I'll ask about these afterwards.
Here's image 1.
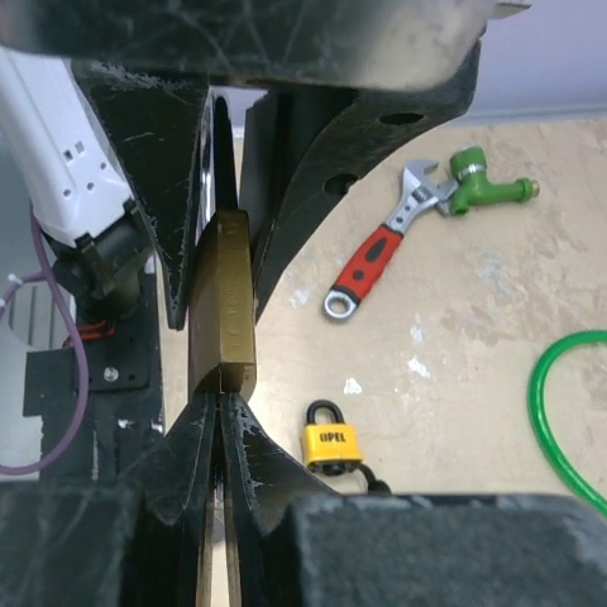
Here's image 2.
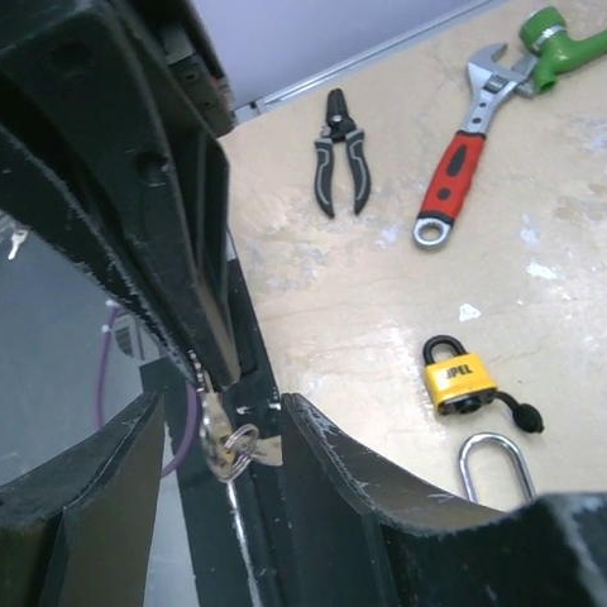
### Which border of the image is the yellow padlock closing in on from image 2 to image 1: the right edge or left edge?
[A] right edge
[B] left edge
B

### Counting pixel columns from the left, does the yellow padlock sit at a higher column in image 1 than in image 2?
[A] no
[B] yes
A

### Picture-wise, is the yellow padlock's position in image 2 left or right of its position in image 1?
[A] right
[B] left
A

